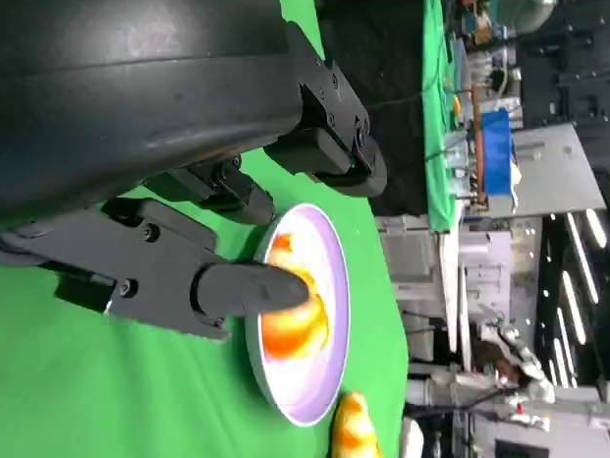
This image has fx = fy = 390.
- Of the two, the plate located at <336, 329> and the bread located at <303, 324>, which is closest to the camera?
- The bread.
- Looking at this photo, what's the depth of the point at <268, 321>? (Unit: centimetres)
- 29.5 centimetres.
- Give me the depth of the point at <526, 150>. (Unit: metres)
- 1.523 metres.
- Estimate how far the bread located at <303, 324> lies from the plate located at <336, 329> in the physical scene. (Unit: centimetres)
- 13.6 centimetres.
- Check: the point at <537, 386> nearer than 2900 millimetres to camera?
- Yes.
